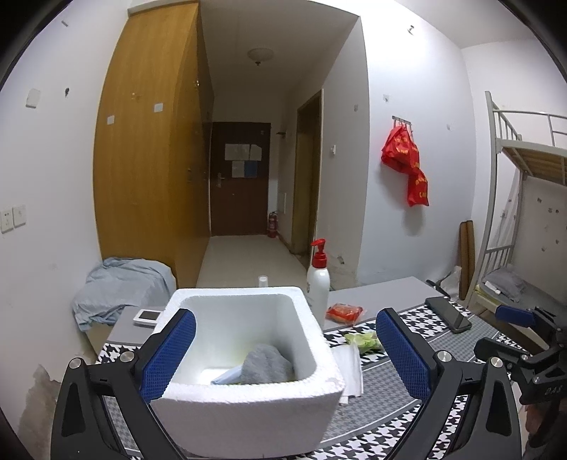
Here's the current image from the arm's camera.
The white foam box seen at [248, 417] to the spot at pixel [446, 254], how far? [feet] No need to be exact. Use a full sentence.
The distance from the white foam box seen at [248, 417] to the spot at pixel [446, 254] is 8 feet.
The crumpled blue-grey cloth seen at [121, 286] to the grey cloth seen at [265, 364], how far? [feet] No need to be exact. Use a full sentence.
The distance from the crumpled blue-grey cloth seen at [121, 286] to the grey cloth seen at [265, 364] is 4 feet.
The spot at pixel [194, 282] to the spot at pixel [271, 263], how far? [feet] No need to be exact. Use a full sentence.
The distance from the spot at pixel [194, 282] to the spot at pixel [271, 263] is 3 feet.
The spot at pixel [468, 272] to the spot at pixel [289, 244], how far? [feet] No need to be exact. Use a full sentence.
The distance from the spot at pixel [468, 272] to the spot at pixel [289, 244] is 8 feet.
